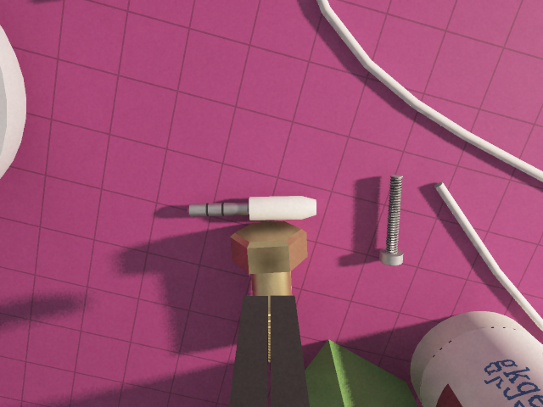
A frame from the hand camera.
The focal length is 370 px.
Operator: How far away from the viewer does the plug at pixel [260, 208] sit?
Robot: Approximately 17.7 centimeters.
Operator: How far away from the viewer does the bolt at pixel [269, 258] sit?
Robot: Approximately 16.2 centimeters.
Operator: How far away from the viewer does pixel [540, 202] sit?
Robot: Approximately 18.8 centimeters.
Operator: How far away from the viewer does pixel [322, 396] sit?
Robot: Approximately 18.2 centimeters.
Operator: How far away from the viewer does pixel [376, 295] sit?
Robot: Approximately 20.1 centimeters.
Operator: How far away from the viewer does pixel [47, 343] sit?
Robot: Approximately 21.0 centimeters.
